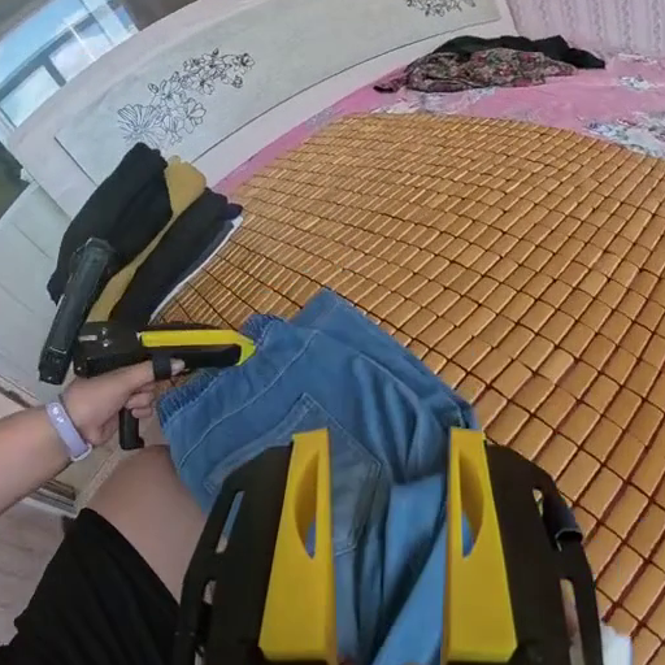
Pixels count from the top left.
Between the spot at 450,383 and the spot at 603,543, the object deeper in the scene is the spot at 450,383.
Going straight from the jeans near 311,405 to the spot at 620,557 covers 257 millimeters.
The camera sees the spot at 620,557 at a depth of 136 millimeters.
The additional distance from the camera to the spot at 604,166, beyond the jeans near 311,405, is 96 millimeters.
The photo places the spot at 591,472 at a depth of 178 millimeters.
